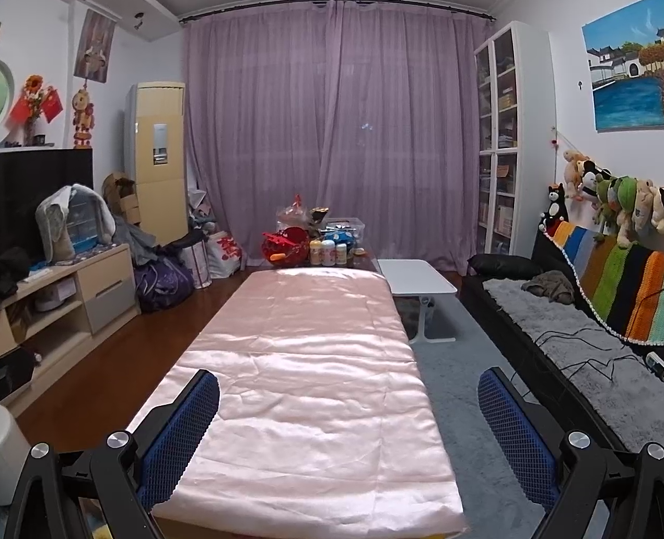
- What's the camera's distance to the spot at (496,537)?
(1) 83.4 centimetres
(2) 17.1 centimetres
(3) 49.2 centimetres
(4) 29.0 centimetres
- (3)
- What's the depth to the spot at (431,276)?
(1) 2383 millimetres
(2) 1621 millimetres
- (2)
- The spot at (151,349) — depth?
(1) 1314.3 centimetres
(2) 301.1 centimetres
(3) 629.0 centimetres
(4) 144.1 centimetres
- (4)
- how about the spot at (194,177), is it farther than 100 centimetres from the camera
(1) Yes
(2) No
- (1)
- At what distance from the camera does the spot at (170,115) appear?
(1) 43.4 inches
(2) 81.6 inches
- (2)
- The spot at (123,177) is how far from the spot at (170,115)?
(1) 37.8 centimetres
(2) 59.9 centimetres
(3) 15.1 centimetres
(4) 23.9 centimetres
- (2)
